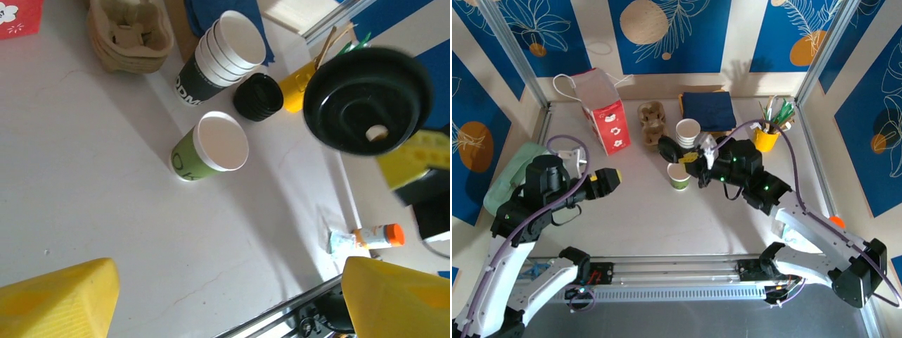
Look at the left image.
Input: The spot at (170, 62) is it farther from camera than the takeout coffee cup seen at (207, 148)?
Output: Yes
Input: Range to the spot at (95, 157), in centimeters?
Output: Approximately 37.6 cm.
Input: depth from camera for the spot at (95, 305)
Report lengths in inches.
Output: The depth is 3.2 in.
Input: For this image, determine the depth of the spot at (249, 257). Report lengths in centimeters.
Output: It's about 49.1 cm away.
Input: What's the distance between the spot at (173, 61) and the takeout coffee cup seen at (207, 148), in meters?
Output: I get 0.244 m.
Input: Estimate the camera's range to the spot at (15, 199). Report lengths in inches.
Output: About 12.1 in.
